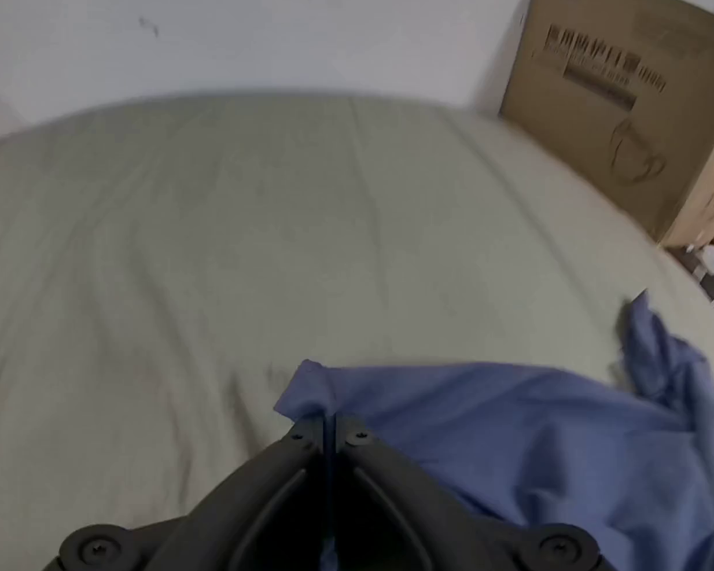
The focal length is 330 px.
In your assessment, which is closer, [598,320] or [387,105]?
[598,320]

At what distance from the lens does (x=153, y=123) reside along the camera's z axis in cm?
47.5

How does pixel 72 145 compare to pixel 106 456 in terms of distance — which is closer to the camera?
pixel 106 456

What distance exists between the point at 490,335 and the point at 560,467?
4.27 inches

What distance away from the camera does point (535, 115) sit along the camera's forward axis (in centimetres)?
72.5

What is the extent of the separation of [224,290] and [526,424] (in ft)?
0.720

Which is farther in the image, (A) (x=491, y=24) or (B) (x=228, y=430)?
(A) (x=491, y=24)

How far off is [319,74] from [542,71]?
579 millimetres

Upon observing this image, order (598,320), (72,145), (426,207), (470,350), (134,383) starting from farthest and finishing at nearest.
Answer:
1. (72,145)
2. (426,207)
3. (598,320)
4. (470,350)
5. (134,383)

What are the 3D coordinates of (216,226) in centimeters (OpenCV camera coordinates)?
(-12.6, -5.4, 27.5)

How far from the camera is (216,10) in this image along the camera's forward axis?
469 millimetres

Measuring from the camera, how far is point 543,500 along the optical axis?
5.29 inches

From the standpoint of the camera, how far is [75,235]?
0.241 meters

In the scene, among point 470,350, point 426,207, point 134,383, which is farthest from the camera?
point 426,207

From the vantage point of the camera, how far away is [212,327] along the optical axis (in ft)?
0.655

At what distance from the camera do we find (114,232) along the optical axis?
9.86 inches

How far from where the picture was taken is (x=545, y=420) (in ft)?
0.564

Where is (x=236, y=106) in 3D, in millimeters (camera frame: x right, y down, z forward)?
(-234, -358, 563)

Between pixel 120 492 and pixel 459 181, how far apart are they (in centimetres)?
47.0

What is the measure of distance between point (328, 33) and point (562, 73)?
1.866 ft

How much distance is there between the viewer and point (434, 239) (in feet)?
1.008

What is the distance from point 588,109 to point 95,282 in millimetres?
918

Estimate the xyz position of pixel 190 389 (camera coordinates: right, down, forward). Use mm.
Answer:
(-95, 60, 168)
